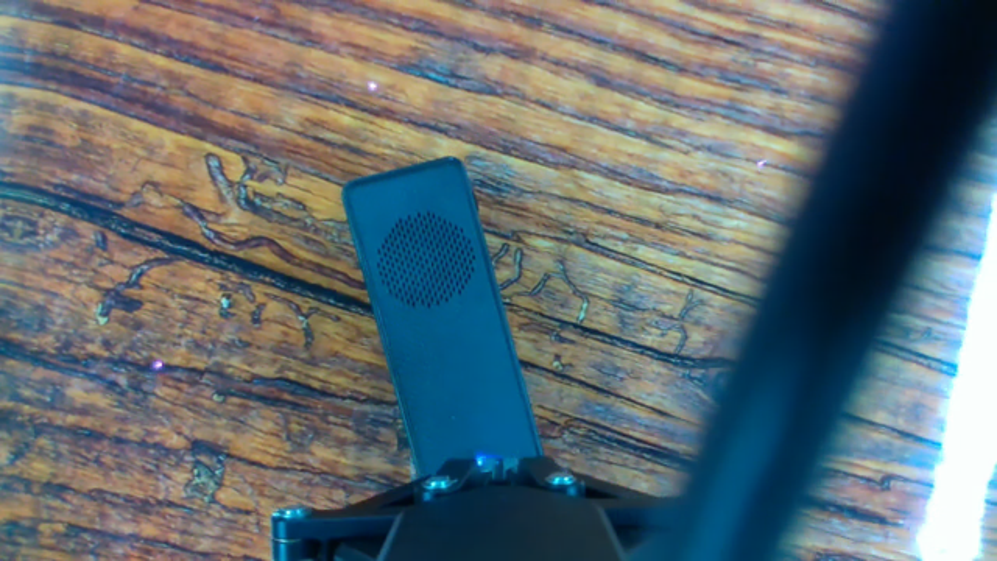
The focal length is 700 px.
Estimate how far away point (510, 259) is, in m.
0.385
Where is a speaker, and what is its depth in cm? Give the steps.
Pixel: (410, 204)
Opposite edges: (380, 335), (501, 303)
Size in the image = √((501 − 380)² + (335 − 303)²) = 125 px
True size ≈ 5.8 cm
Distance = focal length × true size / size in the image = 700 × 5.8 / 125 = 32.5 cm
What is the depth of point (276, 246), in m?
0.380
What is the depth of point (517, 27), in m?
0.385
